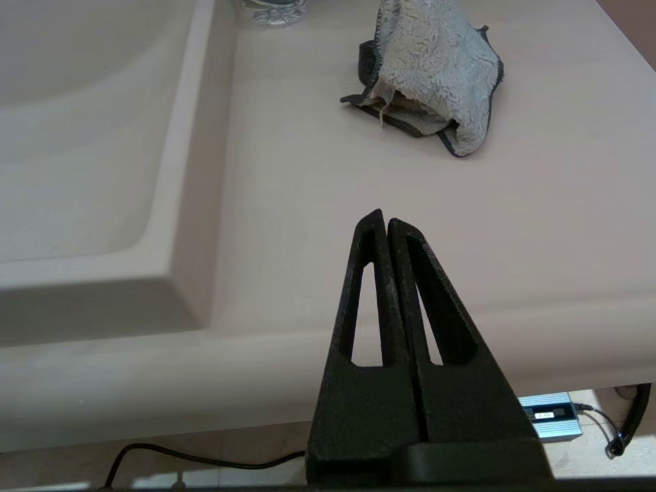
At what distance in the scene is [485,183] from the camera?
0.968ft

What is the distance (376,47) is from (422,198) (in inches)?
4.46

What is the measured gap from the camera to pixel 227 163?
31.4 cm

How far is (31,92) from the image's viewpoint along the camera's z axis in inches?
16.95

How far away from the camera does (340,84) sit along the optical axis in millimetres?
358

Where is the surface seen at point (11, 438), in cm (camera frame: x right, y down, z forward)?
(-16.9, 10.3, 24.1)

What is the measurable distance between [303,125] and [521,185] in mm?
164

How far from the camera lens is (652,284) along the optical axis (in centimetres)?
24.9

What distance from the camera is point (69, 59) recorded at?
1.366 feet

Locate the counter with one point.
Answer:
[603,225]

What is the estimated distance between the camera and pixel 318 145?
32.0cm

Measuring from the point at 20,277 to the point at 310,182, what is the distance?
169 mm

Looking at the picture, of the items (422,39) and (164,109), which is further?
(164,109)

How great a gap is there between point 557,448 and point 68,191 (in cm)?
104.8

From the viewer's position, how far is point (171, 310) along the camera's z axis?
224mm

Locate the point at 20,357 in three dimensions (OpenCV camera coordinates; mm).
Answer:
(-160, 58, 235)

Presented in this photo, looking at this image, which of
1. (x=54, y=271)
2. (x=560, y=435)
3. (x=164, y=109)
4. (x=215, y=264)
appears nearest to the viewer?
(x=54, y=271)

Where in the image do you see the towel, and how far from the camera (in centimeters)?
(428, 67), 28.2 centimeters

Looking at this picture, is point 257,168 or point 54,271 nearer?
point 54,271
